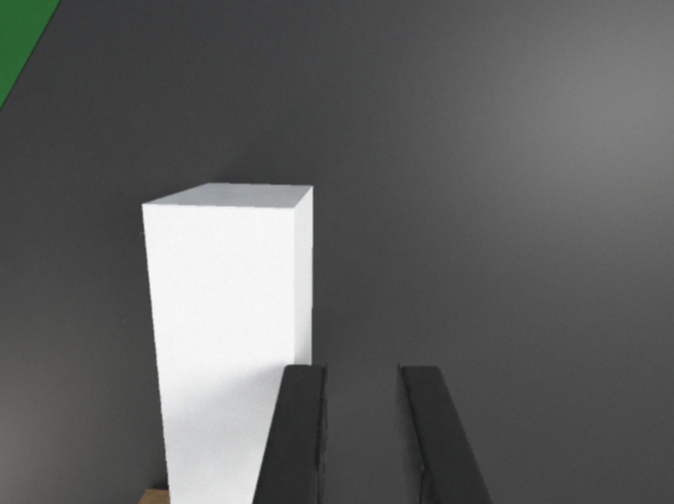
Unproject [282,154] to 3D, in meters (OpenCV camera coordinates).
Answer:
(-0.021, -0.037, 0.168)

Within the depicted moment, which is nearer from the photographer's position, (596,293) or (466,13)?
(466,13)

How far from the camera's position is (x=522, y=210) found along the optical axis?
0.557 feet

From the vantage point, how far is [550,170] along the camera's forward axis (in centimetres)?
16.6

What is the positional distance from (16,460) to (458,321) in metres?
0.220

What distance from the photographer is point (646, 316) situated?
0.587 feet

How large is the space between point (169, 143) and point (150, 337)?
8.4 cm

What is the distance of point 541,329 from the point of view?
18.2 centimetres

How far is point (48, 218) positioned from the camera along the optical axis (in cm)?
17.7

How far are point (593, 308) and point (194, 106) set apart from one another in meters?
0.178

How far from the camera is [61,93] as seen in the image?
16.5 centimetres

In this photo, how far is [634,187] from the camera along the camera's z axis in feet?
0.545

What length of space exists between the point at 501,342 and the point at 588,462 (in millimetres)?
74

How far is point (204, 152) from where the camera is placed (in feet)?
0.553

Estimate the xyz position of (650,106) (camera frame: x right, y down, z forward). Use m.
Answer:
(0.113, -0.053, 0.159)
